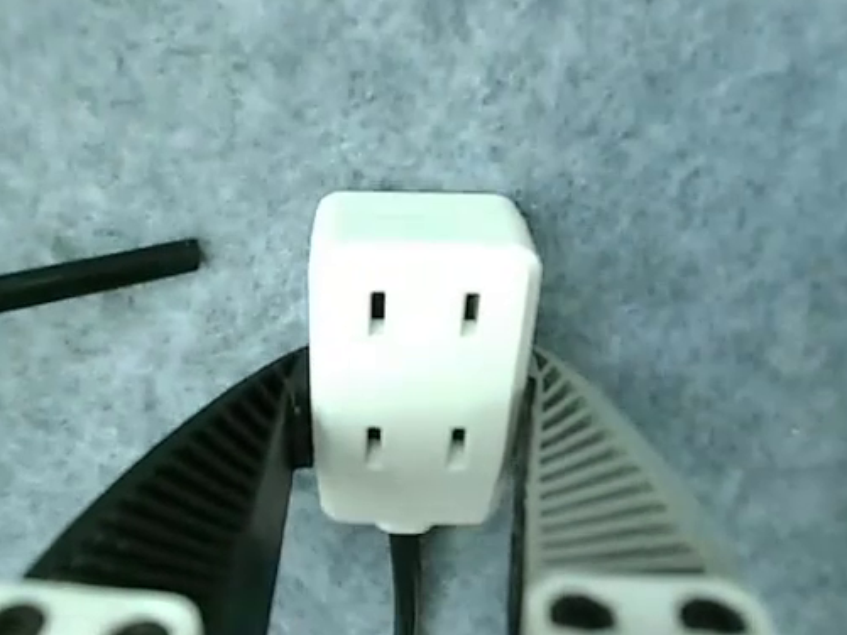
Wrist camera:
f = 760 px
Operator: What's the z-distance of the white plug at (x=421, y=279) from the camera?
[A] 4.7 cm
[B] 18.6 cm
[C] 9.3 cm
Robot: [C]
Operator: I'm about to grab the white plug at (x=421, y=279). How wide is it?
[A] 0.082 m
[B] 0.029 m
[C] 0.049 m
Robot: [B]
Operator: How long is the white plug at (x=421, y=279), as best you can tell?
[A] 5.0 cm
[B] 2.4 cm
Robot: [A]
